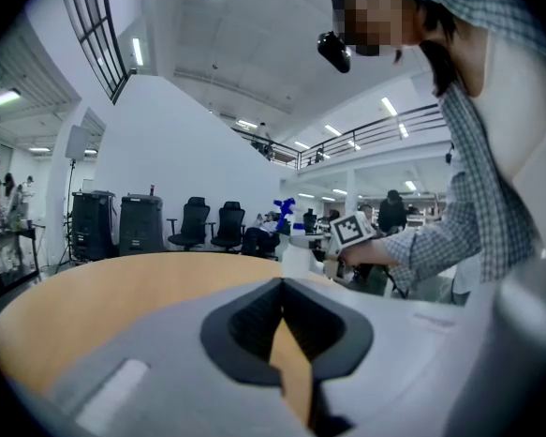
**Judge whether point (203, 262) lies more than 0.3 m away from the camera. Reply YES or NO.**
YES

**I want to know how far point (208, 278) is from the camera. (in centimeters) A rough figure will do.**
Approx. 50 cm

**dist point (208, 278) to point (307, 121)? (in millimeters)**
Approx. 5389 mm

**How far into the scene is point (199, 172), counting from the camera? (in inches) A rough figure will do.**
Approx. 88 in

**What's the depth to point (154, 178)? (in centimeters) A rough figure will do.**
Approx. 181 cm

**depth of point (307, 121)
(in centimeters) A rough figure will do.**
Approx. 421 cm

